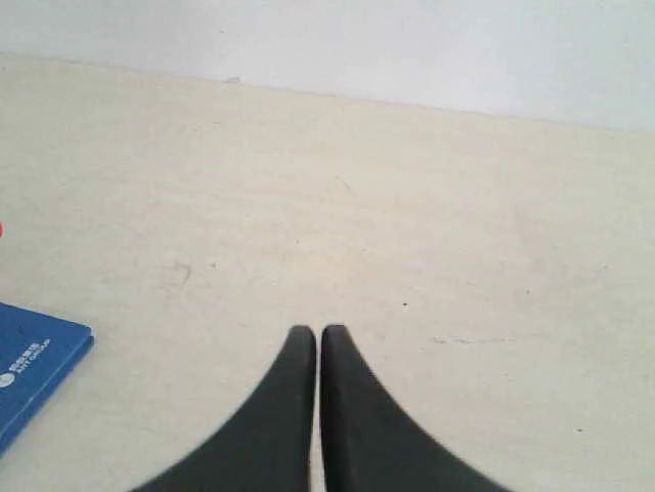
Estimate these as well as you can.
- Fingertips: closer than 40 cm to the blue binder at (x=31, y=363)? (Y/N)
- Y.
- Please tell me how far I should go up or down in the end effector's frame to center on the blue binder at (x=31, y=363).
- Down 10.6 cm.
